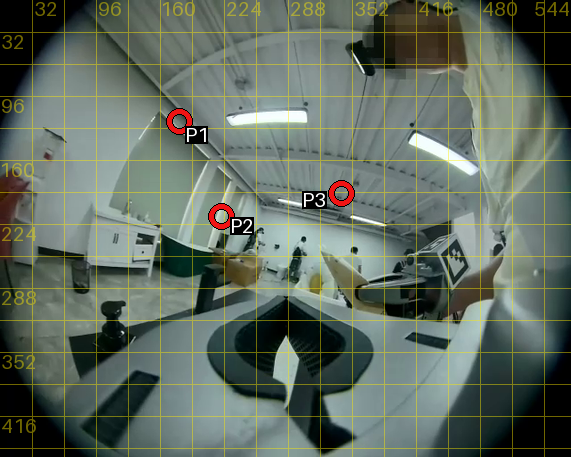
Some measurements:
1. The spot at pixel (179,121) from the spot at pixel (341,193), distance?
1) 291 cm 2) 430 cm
2) 430 cm
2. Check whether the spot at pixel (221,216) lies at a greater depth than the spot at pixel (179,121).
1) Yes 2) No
1) Yes
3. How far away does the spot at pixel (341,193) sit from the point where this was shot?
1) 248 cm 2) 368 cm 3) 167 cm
2) 368 cm
